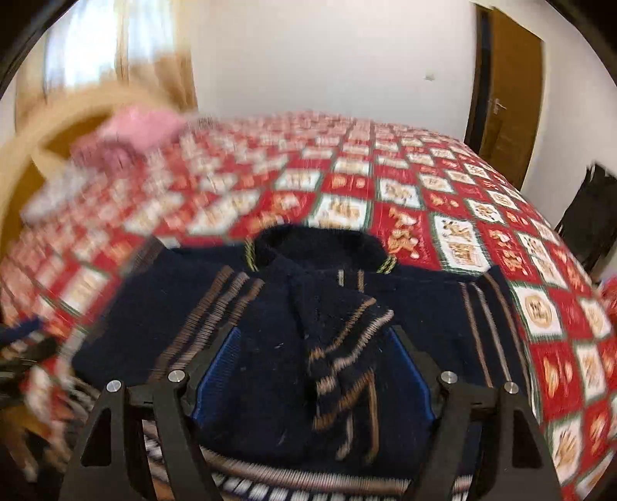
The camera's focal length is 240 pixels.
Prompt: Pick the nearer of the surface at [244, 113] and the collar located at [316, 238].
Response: the collar located at [316, 238]

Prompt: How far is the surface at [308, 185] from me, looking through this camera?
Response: about 42.0 cm

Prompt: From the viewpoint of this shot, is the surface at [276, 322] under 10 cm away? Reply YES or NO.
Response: NO

